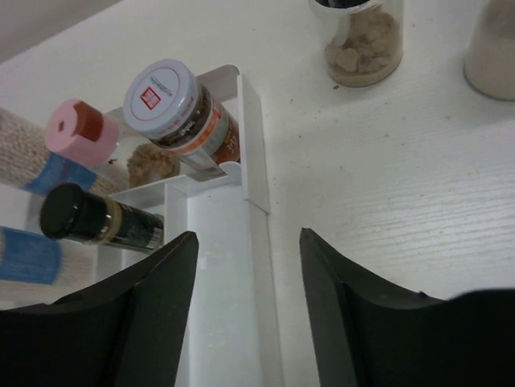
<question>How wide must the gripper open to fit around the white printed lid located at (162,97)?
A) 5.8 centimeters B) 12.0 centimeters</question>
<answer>A</answer>
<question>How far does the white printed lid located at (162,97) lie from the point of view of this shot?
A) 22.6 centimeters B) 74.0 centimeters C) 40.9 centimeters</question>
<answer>A</answer>
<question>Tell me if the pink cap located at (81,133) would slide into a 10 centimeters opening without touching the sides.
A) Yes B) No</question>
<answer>A</answer>
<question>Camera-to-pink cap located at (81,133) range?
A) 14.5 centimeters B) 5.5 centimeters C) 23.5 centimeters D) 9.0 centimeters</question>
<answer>C</answer>
